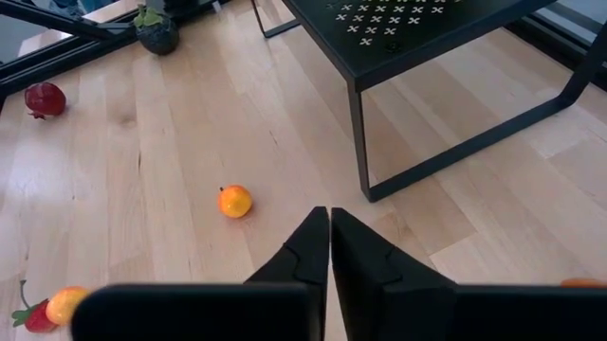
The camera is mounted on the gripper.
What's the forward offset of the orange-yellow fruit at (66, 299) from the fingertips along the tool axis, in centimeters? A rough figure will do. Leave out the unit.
12

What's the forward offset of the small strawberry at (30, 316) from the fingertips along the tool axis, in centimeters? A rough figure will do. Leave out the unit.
12

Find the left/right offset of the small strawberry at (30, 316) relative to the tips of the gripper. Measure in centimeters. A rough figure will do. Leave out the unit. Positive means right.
-26

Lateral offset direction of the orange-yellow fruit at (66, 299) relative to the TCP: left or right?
left

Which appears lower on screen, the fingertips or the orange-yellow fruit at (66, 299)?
the orange-yellow fruit at (66, 299)

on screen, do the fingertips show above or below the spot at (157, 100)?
below

